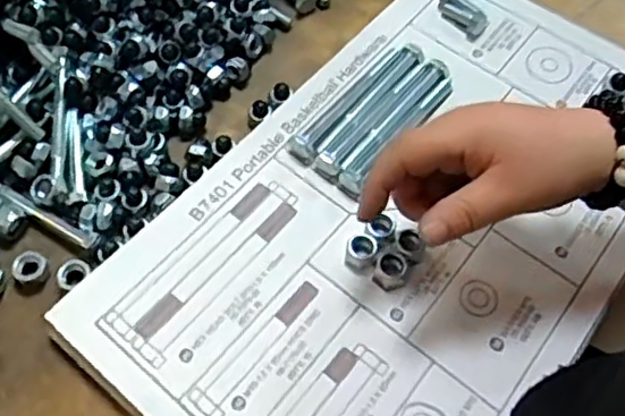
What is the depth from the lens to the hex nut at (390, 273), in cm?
40.6
